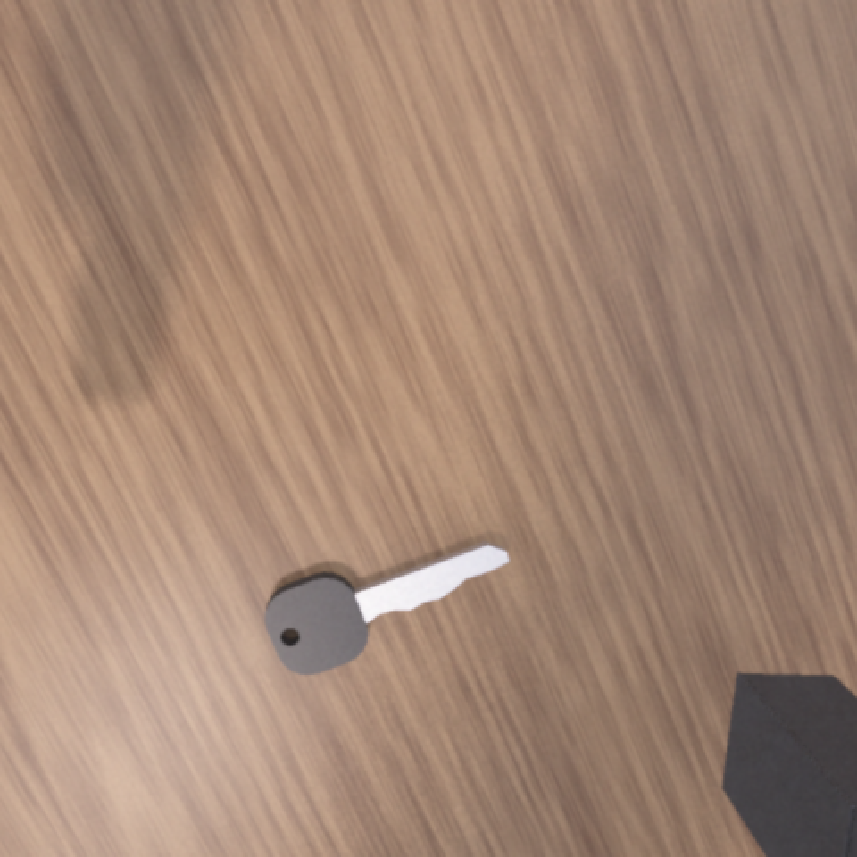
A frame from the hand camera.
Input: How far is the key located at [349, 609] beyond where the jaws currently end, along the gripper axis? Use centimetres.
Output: 5.9
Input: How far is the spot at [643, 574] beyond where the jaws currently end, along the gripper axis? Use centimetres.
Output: 6.5
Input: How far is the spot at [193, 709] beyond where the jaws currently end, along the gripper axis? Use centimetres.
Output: 6.1
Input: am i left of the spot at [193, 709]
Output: no
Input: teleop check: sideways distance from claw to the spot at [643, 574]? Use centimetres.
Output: right 6.0
